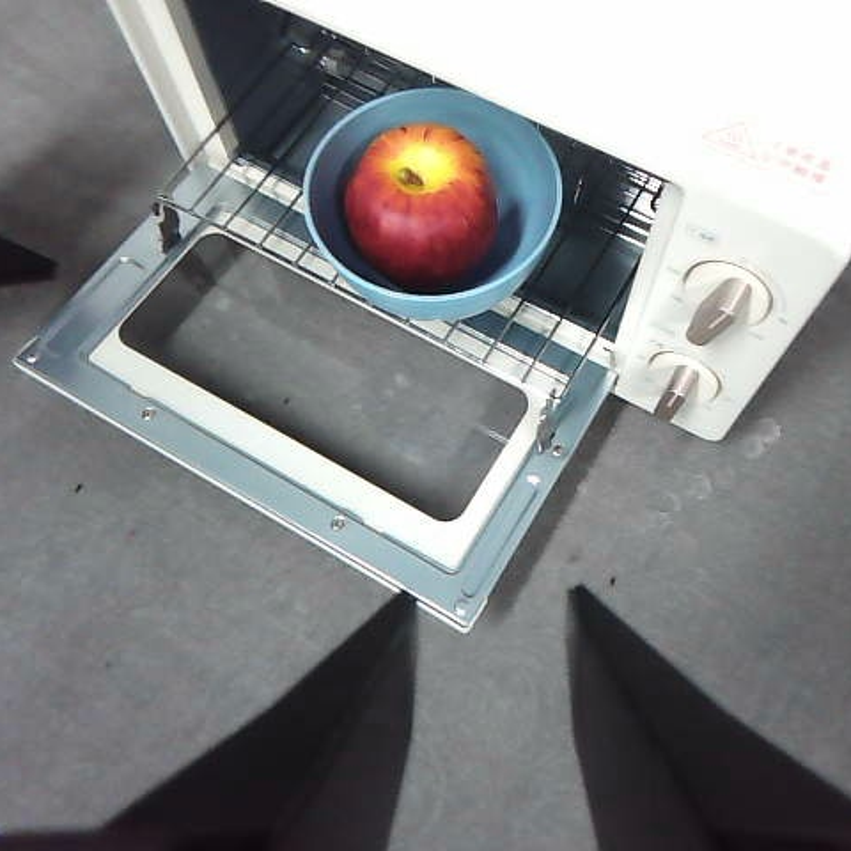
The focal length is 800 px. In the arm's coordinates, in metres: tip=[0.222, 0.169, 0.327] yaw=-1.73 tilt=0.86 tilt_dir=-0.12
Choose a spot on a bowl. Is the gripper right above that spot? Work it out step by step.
Bowl: pixel (520, 249)
Spot straight below the gripper: (510, 778)
Offset right in the picture ≈ 0.007 m
Offset up in the picture ≈ 0.226 m
Picture right, in the arm's axes = (cos(yaw), sin(yaw)) = (cos(-1.73), sin(-1.73)) = (-0.159, -0.987)
Picture up, in the arm's axes = (-sin(yaw), cos(yaw)) = (0.987, -0.159)
Move = offset right × picture right + offset up × picture up = 0.007 × (-0.159, -0.987) + 0.226 × (0.987, -0.159) = (0.222, -0.043) m
New position = tip + move = (0.222, 0.169) + (0.222, -0.043) = (0.444, 0.126) m
Length of the move = √(0.222² + (-0.043)²) = 0.226 m
Lined up (within 0.02 m)? 0.226 ≥ 0.02, so no
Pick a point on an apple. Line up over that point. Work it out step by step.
Apple: pixel (422, 204)
Spot straight below the gripper: (510, 778)
Offset right in the picture ≈ -0.037 m
Offset up in the picture ≈ 0.225 m
Picture right, in the arm's axes = (cos(yaw), sin(yaw)) = (cos(-1.73), sin(-1.73)) = (-0.159, -0.987)
Picture up, in the arm's axes = (-sin(yaw), cos(yaw)) = (0.987, -0.159)
Move = offset right × picture right + offset up × picture up = -0.037 × (-0.159, -0.987) + 0.225 × (0.987, -0.159) = (0.228, 0.001) m
New position = tip + move = (0.222, 0.169) + (0.228, 0.001) = (0.450, 0.170) m
Length of the move = √(0.228² + 0.001²) = 0.228 m
Lined up already (within 0.02 m)? 0.228 ≥ 0.02, so no
